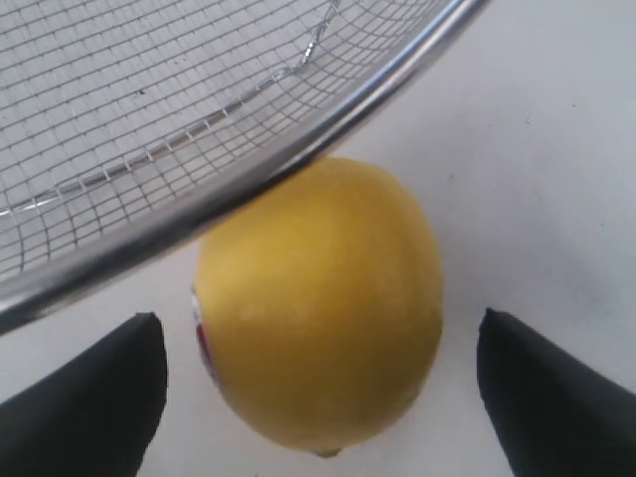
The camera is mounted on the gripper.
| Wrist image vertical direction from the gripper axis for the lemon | Up. |
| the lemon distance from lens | 0.09 m. |
